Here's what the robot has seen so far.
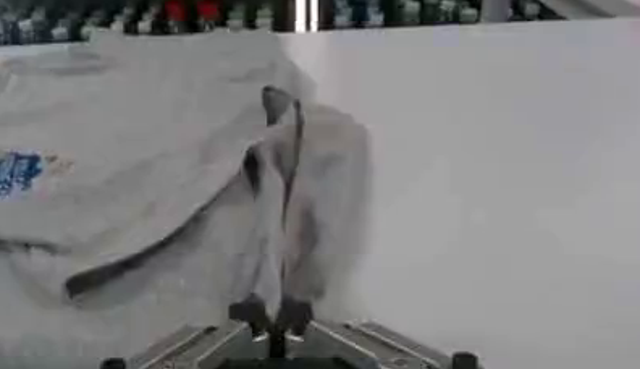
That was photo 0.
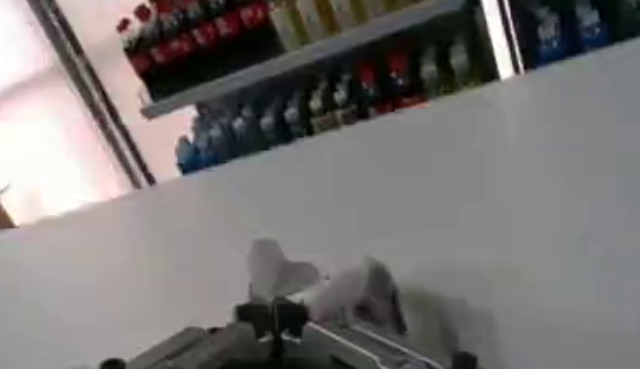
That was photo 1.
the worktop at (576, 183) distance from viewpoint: 35.8 centimeters
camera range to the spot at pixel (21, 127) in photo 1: 247.5 centimeters
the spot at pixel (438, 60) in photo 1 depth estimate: 133.1 centimeters
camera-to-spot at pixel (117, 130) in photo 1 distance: 229.2 centimeters
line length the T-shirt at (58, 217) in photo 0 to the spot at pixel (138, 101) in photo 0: 15.7 centimeters
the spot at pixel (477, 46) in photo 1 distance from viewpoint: 131.0 centimeters
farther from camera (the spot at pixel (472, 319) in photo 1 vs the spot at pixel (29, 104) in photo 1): The spot at pixel (29, 104) in photo 1
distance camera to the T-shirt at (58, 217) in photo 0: 27.7 centimeters
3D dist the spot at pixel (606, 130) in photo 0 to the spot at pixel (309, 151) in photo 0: 20.9 centimeters
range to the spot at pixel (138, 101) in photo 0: 41.0 centimeters
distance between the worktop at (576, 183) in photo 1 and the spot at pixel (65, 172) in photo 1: 263.7 centimeters
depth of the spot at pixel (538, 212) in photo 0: 30.9 centimeters
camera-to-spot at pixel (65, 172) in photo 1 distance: 256.5 centimeters
